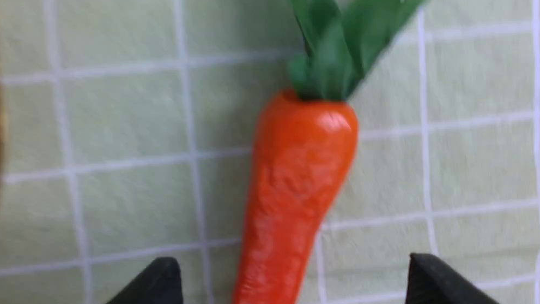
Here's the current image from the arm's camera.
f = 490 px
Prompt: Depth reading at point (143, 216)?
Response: 19.7 cm.

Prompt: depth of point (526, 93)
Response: 20.2 cm.

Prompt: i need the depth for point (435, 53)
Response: 19.7 cm.

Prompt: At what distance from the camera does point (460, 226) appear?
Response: 20.7 cm.

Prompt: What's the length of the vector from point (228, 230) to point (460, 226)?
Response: 9.7 cm.

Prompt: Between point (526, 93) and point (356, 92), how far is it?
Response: 7.0 cm.

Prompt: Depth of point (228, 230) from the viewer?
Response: 20.0 cm.

